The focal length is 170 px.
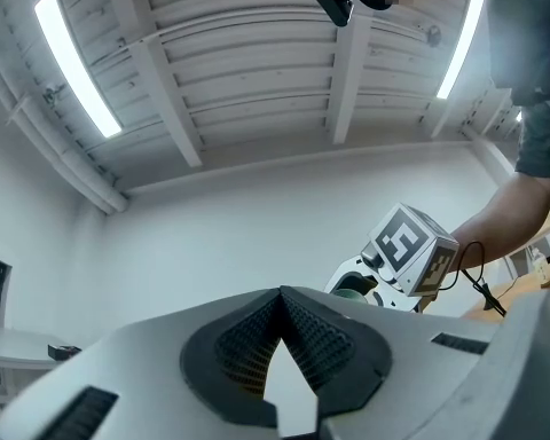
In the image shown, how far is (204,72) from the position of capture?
103.5cm

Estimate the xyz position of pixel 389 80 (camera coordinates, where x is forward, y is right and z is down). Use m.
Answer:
(1.235, 1.203, -1.429)

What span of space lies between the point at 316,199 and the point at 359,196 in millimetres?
419

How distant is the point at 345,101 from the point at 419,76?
1.15 m

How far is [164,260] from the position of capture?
1445 millimetres

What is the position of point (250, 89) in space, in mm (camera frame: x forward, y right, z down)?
(1238, -227, -1124)

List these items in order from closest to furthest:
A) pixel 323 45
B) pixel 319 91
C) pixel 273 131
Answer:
pixel 323 45
pixel 319 91
pixel 273 131

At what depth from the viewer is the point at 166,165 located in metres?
1.75

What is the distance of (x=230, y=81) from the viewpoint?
1147 millimetres

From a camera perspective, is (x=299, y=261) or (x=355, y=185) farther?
(x=355, y=185)

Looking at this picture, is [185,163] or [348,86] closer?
[348,86]

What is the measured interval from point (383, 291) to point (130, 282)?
1982 mm

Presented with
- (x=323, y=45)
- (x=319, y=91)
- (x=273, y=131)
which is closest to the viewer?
(x=323, y=45)

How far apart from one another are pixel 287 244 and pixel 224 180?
3.176 feet

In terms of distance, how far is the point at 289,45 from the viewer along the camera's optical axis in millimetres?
939

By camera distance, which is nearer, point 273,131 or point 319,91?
point 319,91

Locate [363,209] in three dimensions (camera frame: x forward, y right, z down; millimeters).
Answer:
(1470, 816, -86)

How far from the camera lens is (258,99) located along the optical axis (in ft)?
4.33

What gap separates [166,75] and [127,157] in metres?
1.14

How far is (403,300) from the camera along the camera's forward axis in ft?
0.56

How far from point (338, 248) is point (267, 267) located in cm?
59.0

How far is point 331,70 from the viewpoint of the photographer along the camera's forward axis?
113.2 centimetres

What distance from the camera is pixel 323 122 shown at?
1.62 metres
